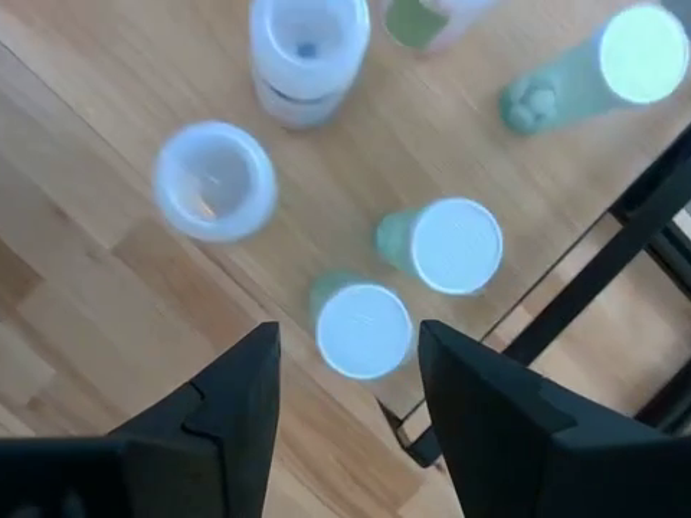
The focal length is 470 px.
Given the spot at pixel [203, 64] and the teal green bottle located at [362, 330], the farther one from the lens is the spot at pixel [203, 64].
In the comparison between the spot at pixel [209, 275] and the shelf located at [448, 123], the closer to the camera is the shelf located at [448, 123].
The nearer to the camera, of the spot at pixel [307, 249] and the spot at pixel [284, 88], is the spot at pixel [284, 88].
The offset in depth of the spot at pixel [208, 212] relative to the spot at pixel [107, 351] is -19.2 cm.
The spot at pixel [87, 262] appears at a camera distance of 30.7 cm.
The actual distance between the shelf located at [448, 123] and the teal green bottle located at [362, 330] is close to 10.1 cm.
